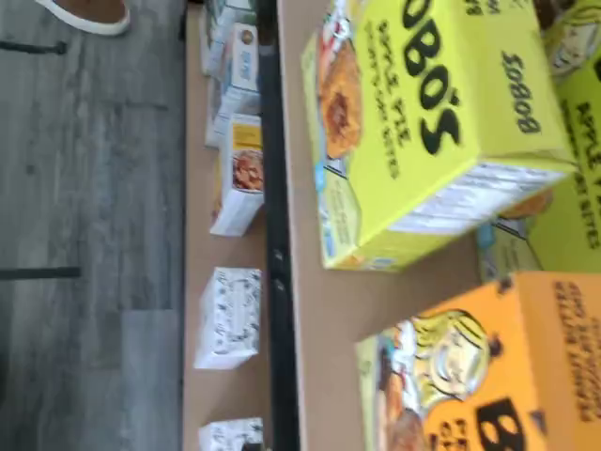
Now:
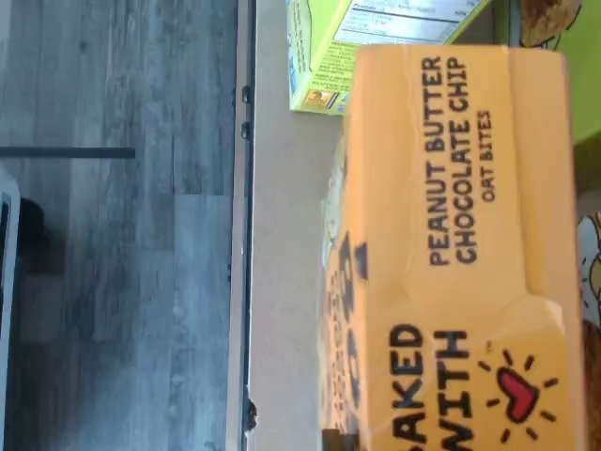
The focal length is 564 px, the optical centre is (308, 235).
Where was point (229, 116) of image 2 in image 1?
[177, 233]
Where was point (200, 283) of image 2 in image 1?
[149, 402]
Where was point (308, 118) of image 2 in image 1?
[339, 274]
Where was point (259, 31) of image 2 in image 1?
[294, 204]
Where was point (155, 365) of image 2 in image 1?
out of view
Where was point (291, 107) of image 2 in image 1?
[325, 266]
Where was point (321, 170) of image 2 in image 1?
[353, 317]
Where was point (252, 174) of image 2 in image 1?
[293, 321]
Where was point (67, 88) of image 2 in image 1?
[12, 210]
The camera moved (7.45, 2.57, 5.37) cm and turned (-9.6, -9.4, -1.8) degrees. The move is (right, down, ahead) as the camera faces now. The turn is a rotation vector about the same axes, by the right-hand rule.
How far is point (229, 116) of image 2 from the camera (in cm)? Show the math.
Match in image 1: (177, 233)
Lens distortion: small
With the camera's turn undone = (177, 233) rotated by (9.6, 9.4, 1.8) degrees = (272, 136)
Disparity in x = 272 - 229 = 43 px
Pixels from centre = 272 - 308 = -36 px
Depth = (focal length × move right - pixels from centre × move ahead) / disparity = (564 × 7.45 - (-36) × 5.37) / 43 = (4201.8 - (-193.32)) / 43 = 4395.12 / 43 = 102.2 cm
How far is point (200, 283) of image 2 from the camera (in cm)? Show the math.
Match in image 1: (149, 402)
Lens distortion: small
With the camera's turn undone = (149, 402) rotated by (9.6, 9.4, 1.8) degrees = (246, 296)
Disparity in x = 246 - 200 = 46 px
Pixels from centre = 246 - 308 = -62 px
Depth = (focal length × move right - pixels from centre × move ahead) / disparity = (564 × 7.45 - (-62) × 5.37) / 46 = (4201.8 - (-332.94)) / 46 = 4534.74 / 46 = 98.6 cm
